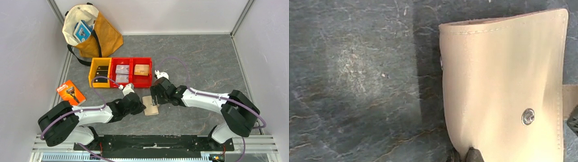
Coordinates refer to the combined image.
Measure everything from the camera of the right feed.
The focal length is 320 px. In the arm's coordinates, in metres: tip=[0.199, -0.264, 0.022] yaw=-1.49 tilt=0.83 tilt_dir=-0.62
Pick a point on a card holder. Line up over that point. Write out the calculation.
Card holder: at (503, 93)
Where the gripper would land: (447, 151)
Gap right in the picture ≈ 0.018 m
Gap up in the picture ≈ 0.031 m
Picture right, in the arm's axes = (cos(yaw), sin(yaw)) = (cos(-1.49), sin(-1.49)) = (0.081, -0.997)
Picture up, in the arm's axes = (-sin(yaw), cos(yaw)) = (0.997, 0.081)
Move = gap right * picture right + gap up * picture up = 0.018 * (0.081, -0.997) + 0.031 * (0.997, 0.081) = (0.032, -0.015) m
New position = tip + move = (0.199, -0.264) + (0.032, -0.015) = (0.231, -0.279) m
Length of the move = sqrt(0.032^2 + (-0.015)^2) = 0.035 m
Lined up to begin with (within 0.02 m)? 0.035 >= 0.02, so no
